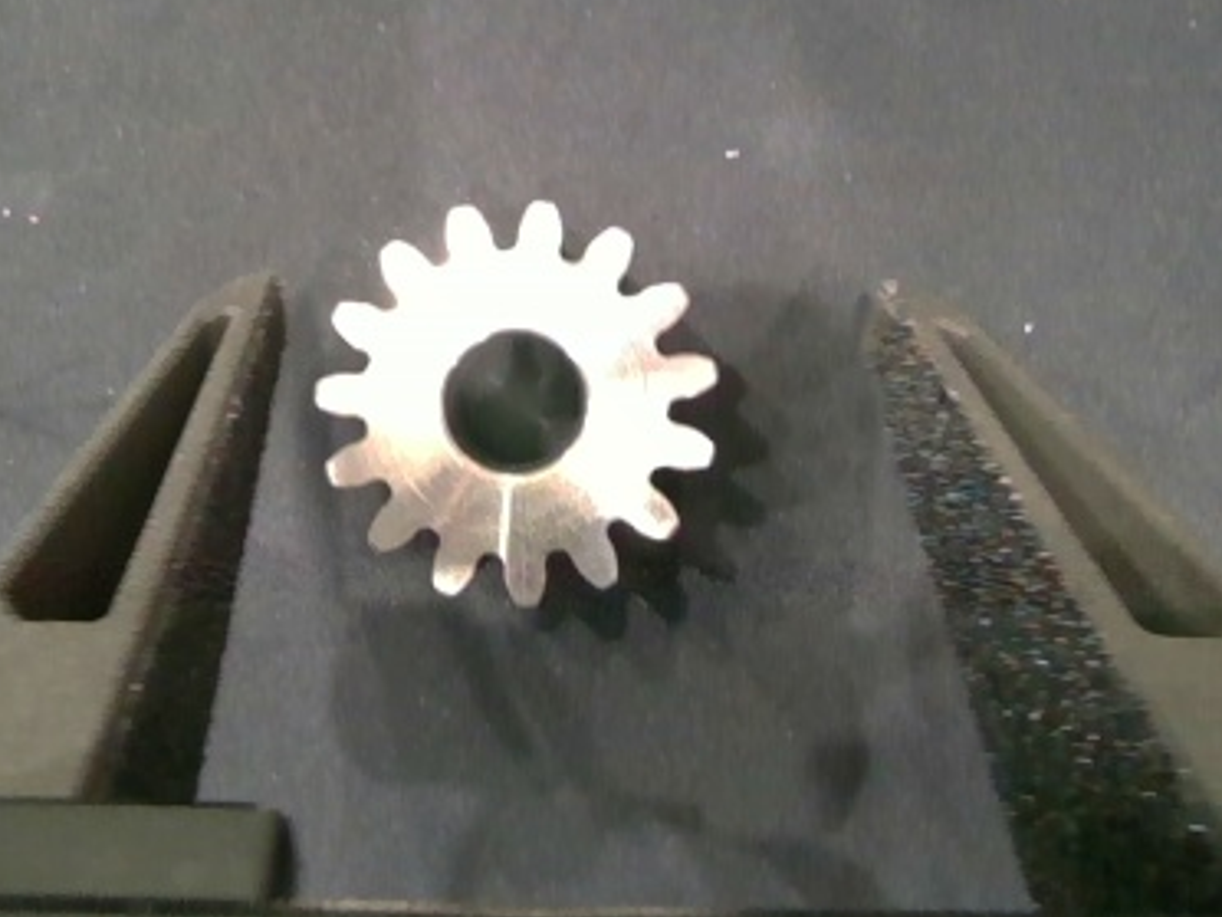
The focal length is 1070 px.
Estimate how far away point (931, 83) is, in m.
0.136
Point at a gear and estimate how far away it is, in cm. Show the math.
Location: (510, 323)
Edges: (316, 394), (667, 410)
Apparent size = √((667 − 316)² + (410 − 394)²) = 351 px
Real size ≈ 3.8 cm
Distance = focal length × real size ÷ apparent size = 1070 × 3.8 ÷ 351 = 11.6 cm
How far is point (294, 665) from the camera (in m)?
0.135
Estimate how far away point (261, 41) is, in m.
0.138
